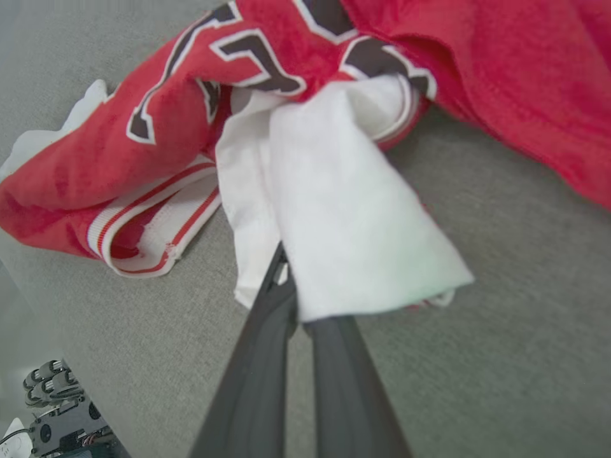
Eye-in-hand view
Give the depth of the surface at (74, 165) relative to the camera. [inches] 5.3 in
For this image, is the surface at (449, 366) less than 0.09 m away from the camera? no
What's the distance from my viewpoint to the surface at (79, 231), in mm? 153 mm
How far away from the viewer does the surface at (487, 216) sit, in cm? 12.2 cm
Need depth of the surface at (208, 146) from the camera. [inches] 5.5 in
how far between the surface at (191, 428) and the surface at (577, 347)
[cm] 16.6 cm
